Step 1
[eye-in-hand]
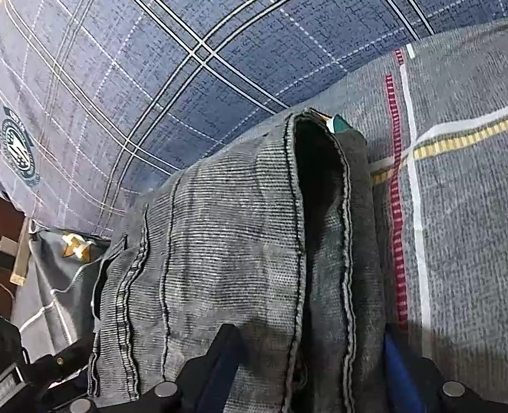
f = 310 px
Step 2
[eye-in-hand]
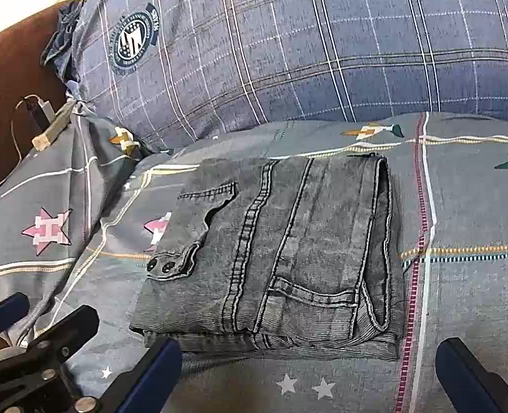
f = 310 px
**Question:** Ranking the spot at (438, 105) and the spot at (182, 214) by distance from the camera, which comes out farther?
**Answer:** the spot at (438, 105)

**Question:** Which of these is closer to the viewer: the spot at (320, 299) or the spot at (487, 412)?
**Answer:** the spot at (487, 412)

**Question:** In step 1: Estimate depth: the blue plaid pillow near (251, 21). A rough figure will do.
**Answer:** approx. 23 cm

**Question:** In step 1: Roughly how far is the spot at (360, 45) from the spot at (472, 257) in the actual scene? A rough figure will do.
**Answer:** approx. 20 cm

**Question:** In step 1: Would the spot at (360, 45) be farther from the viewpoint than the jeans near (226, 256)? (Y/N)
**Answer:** Y

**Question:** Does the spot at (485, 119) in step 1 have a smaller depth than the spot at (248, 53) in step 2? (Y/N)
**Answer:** Y

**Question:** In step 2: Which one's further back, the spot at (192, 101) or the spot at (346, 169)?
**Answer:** the spot at (192, 101)

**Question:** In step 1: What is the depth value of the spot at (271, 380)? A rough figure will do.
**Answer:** approx. 10 cm

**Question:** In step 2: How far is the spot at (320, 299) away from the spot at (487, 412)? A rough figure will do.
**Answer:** approx. 16 cm

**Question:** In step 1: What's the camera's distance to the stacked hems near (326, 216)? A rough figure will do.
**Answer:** approx. 12 cm

